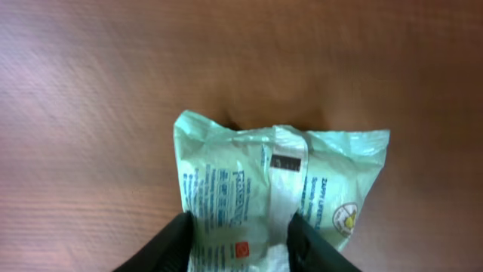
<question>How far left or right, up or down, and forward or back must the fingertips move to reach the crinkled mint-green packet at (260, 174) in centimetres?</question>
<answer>Right 0.8 centimeters; up 1.9 centimeters; forward 0.6 centimeters.</answer>
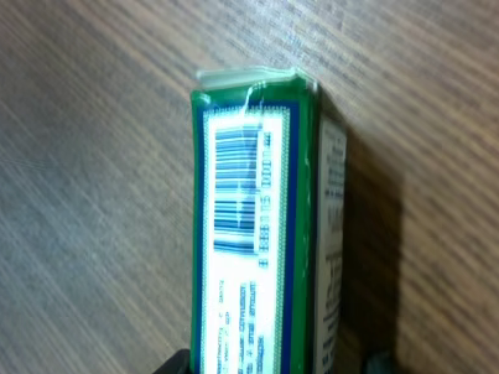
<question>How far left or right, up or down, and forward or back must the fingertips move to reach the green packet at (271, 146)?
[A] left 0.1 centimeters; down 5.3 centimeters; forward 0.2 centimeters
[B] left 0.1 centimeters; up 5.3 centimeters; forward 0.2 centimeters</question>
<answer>B</answer>
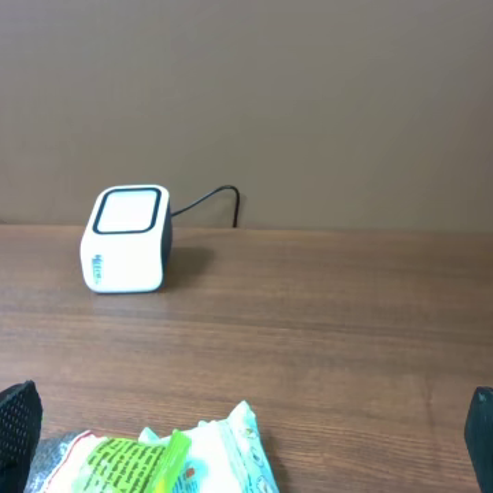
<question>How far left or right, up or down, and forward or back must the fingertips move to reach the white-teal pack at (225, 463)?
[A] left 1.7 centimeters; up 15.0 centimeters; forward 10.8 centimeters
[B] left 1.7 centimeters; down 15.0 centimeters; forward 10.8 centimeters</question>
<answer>B</answer>
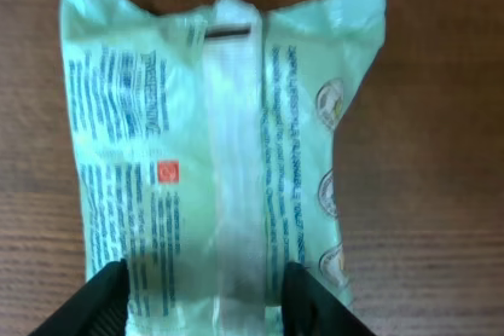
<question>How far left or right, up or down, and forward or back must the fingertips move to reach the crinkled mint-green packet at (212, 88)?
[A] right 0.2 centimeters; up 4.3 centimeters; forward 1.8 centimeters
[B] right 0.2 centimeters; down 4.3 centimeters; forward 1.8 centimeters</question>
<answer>A</answer>
